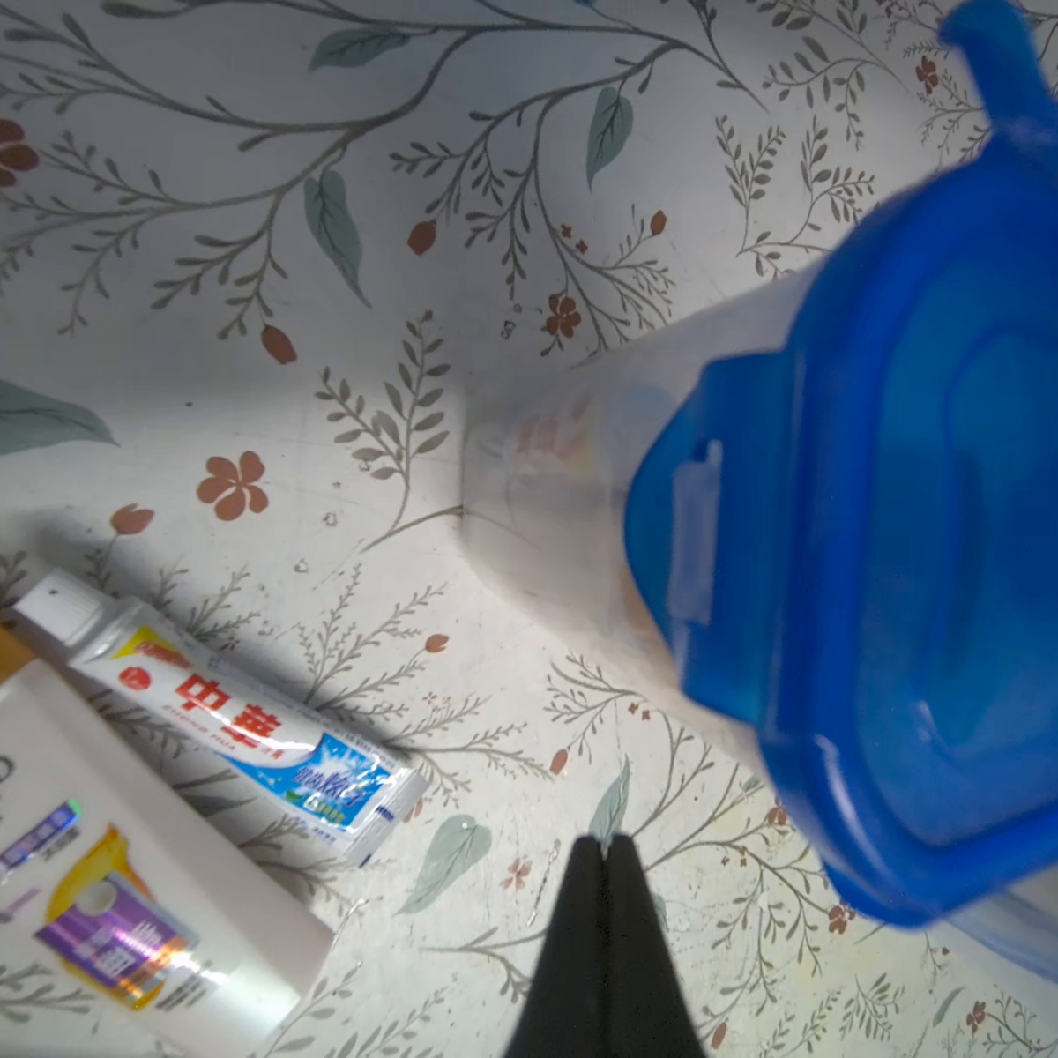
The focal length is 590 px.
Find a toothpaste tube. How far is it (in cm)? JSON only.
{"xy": [331, 777], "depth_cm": 16.5}
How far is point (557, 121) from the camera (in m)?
0.19
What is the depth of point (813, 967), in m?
0.28
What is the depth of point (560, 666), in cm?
20.5
